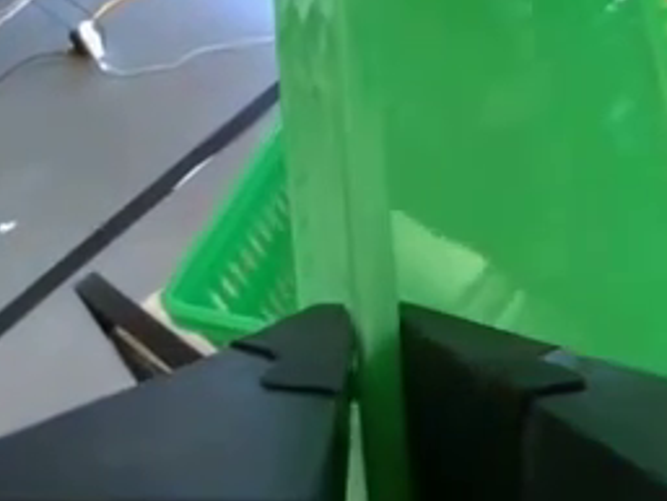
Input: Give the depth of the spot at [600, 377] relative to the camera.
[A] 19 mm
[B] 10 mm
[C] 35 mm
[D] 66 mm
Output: [D] 66 mm
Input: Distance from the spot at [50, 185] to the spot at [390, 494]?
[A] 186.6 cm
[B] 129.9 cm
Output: [A] 186.6 cm
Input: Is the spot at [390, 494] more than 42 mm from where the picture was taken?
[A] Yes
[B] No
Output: [A] Yes
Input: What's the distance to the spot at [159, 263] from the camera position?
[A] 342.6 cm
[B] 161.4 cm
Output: [B] 161.4 cm
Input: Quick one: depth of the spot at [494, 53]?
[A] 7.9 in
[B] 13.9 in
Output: [A] 7.9 in
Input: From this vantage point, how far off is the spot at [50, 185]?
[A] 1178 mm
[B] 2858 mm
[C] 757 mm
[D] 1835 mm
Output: [D] 1835 mm
